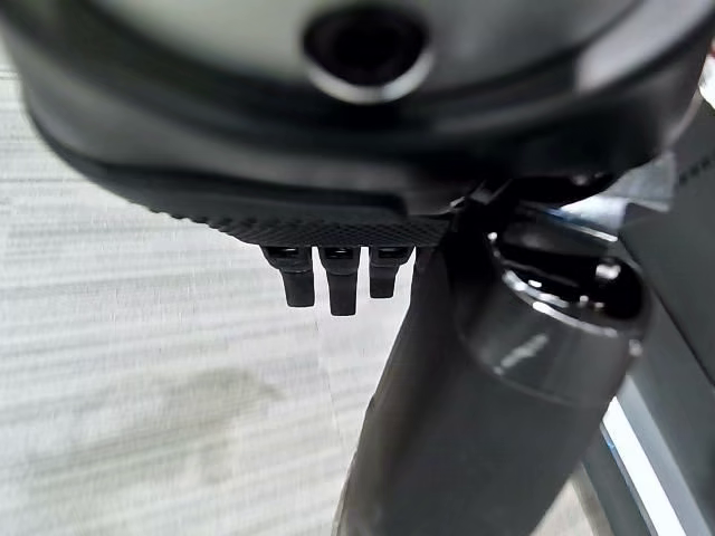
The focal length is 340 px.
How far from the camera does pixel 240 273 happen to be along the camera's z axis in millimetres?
670

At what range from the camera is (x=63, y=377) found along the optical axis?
0.521m

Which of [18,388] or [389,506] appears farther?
[18,388]

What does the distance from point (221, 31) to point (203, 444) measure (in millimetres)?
629

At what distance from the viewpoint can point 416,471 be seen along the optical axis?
7.3 cm

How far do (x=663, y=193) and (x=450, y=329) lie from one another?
0.048 metres

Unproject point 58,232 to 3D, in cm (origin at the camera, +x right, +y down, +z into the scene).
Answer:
(-56.4, -8.7, 60.3)

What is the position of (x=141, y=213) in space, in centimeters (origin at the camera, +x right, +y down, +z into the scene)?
(-45.2, -13.1, 65.9)

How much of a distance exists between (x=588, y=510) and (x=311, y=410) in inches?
23.29

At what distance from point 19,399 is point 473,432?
706 mm

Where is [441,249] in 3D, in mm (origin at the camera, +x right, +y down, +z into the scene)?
(15, -7, 75)

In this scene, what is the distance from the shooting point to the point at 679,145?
27.33 inches

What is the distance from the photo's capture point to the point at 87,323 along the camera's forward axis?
0.560m

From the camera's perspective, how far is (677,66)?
45 mm

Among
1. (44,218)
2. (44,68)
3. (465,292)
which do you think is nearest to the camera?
(44,68)

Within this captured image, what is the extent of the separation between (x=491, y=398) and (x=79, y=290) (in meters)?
0.731

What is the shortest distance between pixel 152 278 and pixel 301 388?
33.7 centimetres

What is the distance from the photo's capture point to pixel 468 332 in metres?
0.061

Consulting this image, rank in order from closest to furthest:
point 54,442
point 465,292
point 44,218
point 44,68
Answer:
point 44,68
point 465,292
point 54,442
point 44,218

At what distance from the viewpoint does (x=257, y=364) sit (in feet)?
2.011

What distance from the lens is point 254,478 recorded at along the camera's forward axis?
541 mm

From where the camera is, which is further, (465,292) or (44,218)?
(44,218)
